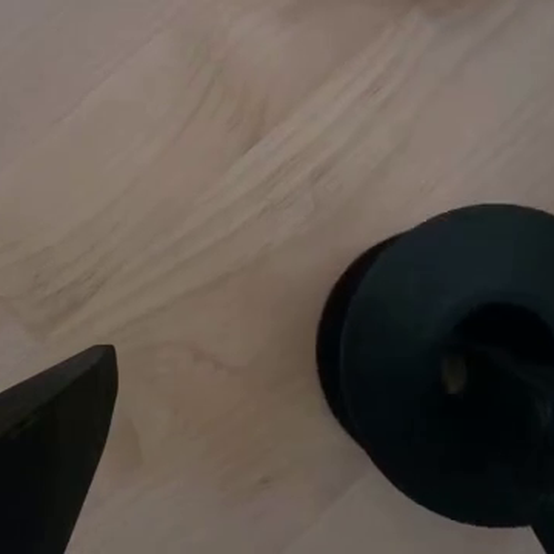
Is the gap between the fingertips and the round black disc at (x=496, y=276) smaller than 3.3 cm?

nope

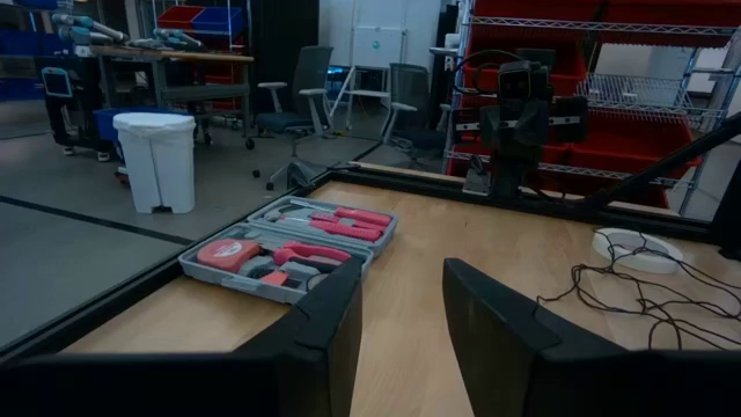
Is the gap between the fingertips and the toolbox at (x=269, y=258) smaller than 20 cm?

nope

